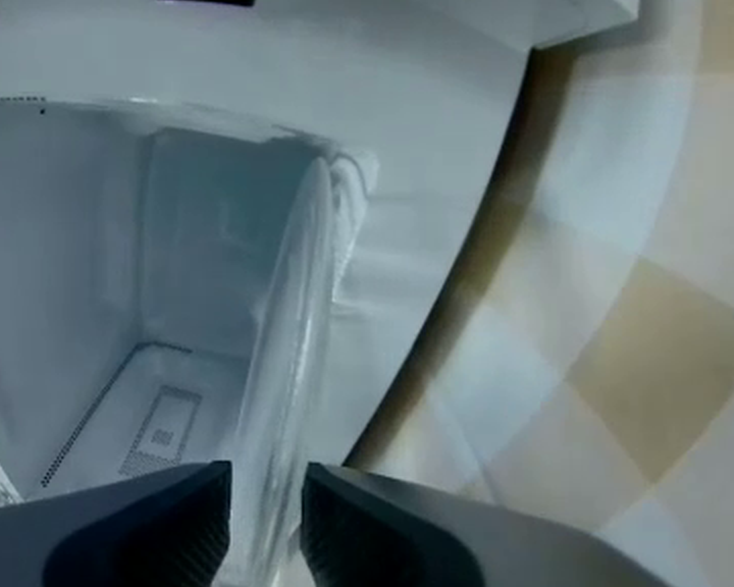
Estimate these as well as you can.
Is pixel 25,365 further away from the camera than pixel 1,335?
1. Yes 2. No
1.

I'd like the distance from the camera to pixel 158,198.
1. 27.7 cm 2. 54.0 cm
1.

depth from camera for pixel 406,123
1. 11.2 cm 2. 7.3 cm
2.

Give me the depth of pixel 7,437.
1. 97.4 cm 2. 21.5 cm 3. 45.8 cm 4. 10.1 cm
4.

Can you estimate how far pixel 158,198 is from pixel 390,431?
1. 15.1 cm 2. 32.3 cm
2.

